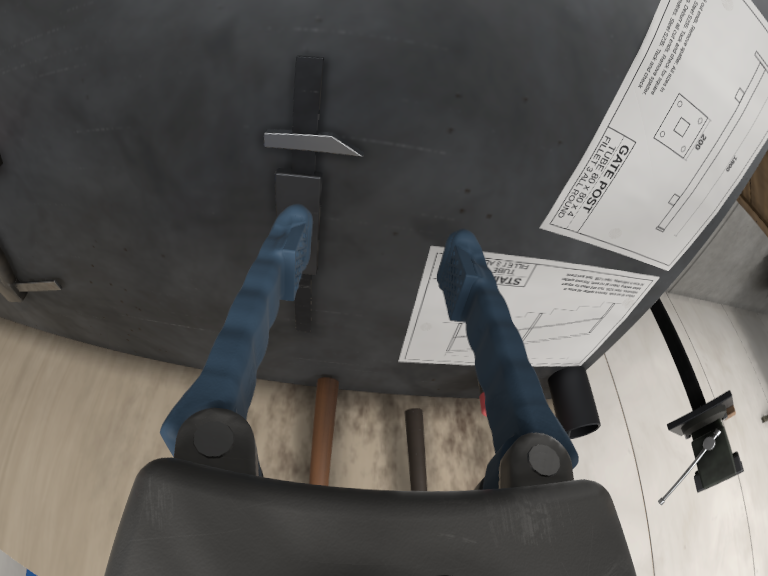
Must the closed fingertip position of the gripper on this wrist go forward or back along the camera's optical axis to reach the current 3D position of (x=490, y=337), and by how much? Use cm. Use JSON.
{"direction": "back", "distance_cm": 5.7}

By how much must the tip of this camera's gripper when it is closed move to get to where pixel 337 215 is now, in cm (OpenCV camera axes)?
(-3.6, -4.1, 11.9)

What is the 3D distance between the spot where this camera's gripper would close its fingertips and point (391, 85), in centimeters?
12.1

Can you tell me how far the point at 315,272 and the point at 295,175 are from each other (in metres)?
0.106

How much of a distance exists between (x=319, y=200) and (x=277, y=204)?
3.6 centimetres

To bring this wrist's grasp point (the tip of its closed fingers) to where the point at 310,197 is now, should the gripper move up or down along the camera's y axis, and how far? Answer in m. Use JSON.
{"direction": "up", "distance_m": 0.051}

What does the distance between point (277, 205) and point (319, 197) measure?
37 millimetres

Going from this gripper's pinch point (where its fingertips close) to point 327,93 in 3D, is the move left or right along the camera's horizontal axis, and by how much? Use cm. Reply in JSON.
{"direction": "left", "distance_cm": 3.5}

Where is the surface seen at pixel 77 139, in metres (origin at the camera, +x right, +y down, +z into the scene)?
(-0.281, -0.136, 0.216)

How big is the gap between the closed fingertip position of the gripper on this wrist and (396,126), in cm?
11.2

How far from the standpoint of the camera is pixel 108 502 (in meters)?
0.337

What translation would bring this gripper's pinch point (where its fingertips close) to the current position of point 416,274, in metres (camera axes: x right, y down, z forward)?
(0.035, 0.007, 0.172)

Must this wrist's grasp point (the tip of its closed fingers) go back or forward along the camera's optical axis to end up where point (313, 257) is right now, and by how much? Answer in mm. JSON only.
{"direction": "forward", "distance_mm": 142}

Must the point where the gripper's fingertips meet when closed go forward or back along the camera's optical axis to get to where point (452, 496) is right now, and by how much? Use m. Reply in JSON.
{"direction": "back", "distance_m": 0.120}

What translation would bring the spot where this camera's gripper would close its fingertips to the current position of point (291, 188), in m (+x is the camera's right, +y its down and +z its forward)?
(-0.069, -0.057, 0.087)

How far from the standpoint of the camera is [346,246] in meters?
0.321

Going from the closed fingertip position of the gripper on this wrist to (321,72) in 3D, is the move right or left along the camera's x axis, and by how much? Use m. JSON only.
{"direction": "left", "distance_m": 0.037}

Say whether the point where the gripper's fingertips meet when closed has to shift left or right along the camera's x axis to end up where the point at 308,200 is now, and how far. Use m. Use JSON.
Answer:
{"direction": "left", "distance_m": 0.057}

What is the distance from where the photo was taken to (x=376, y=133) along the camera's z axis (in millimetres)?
238

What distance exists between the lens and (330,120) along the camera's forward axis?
0.230 metres
